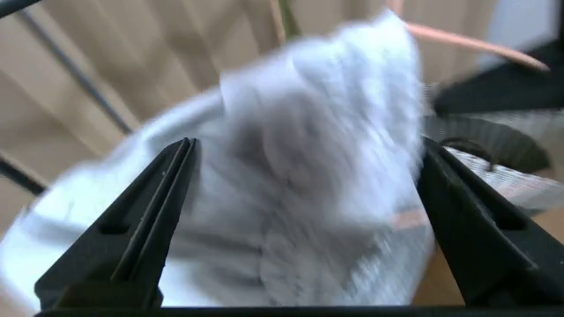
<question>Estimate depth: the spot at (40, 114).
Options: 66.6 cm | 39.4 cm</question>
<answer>66.6 cm</answer>
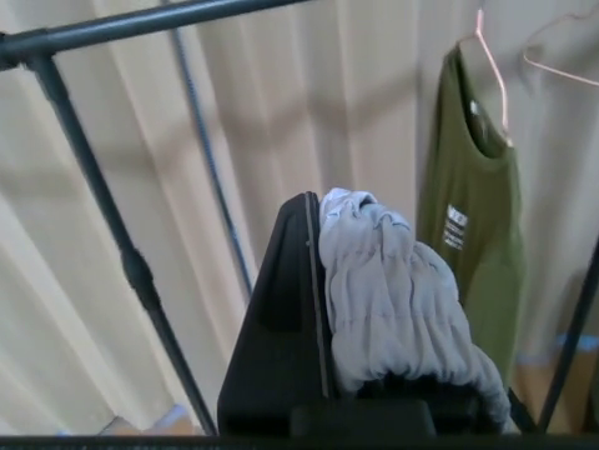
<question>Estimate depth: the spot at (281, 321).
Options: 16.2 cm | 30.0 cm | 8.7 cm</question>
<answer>8.7 cm</answer>
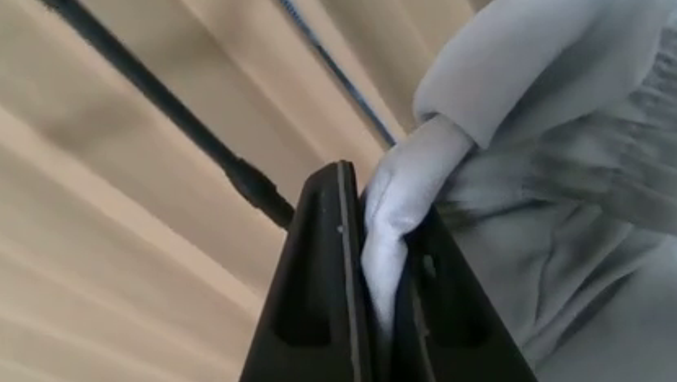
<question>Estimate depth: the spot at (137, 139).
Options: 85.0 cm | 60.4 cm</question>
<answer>85.0 cm</answer>
